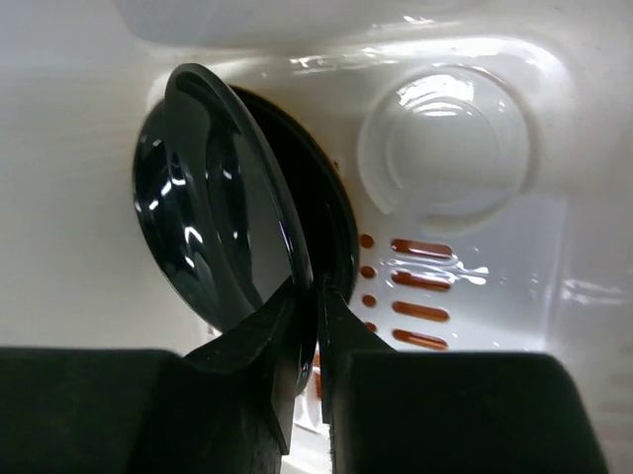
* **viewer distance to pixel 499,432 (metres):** 0.030
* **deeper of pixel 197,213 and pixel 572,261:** pixel 197,213
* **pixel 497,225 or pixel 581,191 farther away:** pixel 497,225
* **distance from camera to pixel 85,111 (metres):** 0.201
